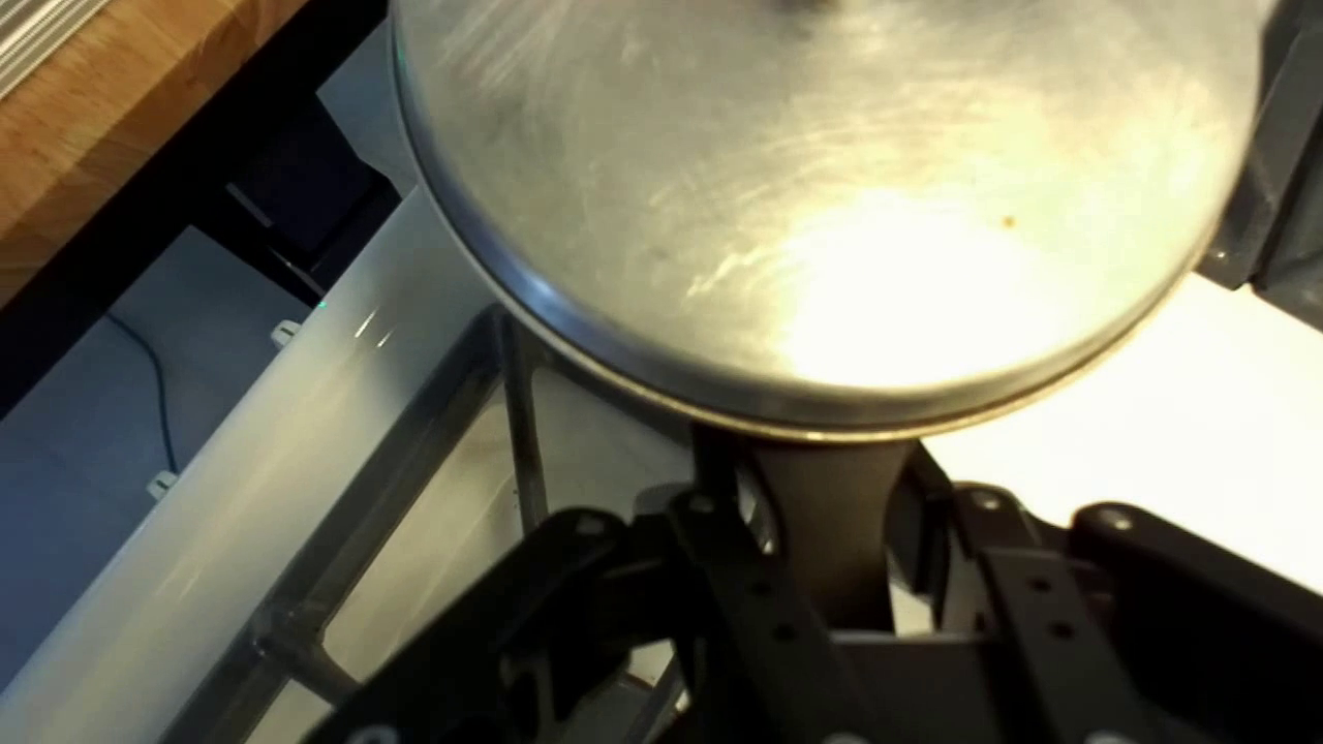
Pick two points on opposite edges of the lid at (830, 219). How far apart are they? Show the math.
Actual span ≈ 12.1 cm
Endpoints: (449, 219), (1217, 219)
Span in the image = 1217 - 449 = 768 px
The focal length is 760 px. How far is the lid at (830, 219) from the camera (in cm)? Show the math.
Depth = focal length * actual span / span in the image = 760 * 12.1 / 768 = 12.0 cm
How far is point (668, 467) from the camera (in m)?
0.262
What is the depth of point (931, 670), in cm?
9.1
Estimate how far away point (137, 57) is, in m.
0.382
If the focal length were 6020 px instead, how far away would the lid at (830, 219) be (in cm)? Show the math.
Depth = focal length * actual span / span in the image = 6020 * 12.1 / 768 = 94.8 cm
